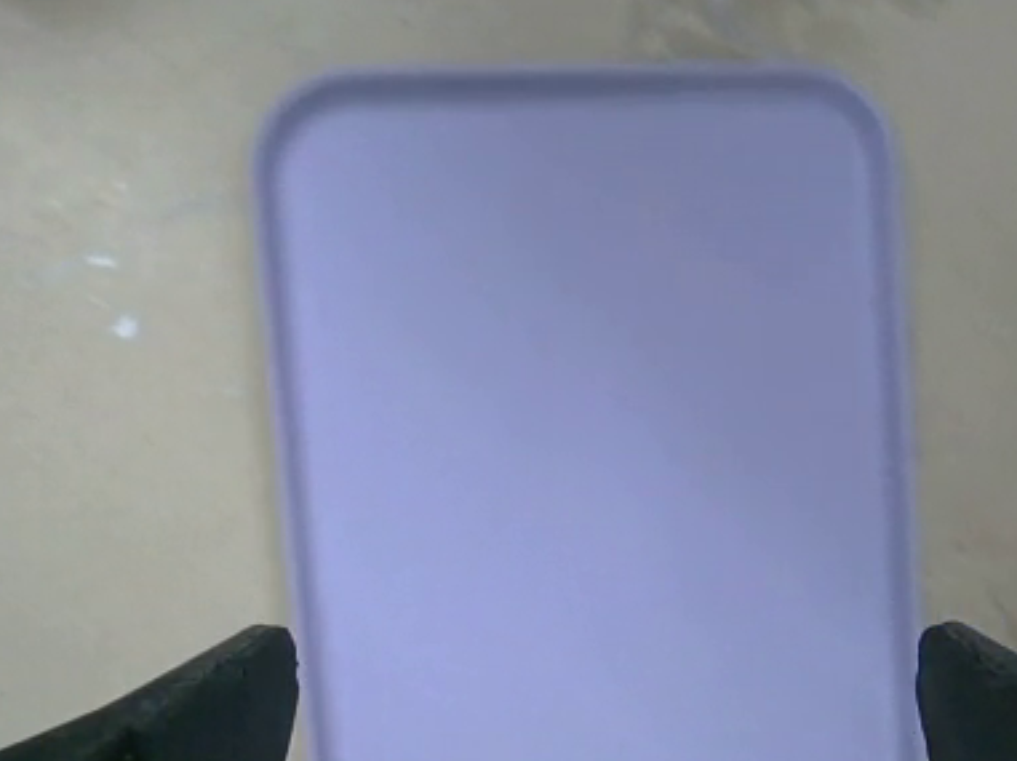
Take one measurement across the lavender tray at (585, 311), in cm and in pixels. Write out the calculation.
True size ≈ 22.4 cm
Opposite edges: (285, 533), (911, 491)
Apparent size = √((911 − 285)² + (533 − 491)²) = 627 px
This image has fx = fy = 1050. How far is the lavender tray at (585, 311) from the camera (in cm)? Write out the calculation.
Distance from the camera = focal length × true size / apparent size = 1050 × 22.4 / 627 = 37.5 cm
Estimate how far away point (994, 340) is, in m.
0.40
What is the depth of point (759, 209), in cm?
37.4
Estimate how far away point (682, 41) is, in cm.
36.7
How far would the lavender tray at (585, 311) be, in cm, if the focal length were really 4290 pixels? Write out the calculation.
Distance from the camera = focal length × true size / apparent size = 4290 × 22.4 / 627 = 153.3 cm
